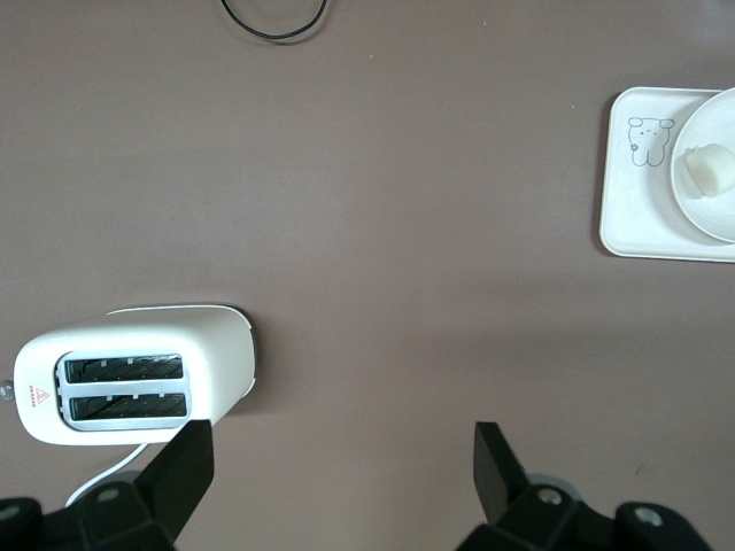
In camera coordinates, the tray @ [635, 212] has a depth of sixty centimetres.
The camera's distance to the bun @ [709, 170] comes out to fifty-nine centimetres.
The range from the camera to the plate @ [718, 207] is sixty centimetres.
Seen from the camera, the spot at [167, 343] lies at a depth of forty-seven centimetres.
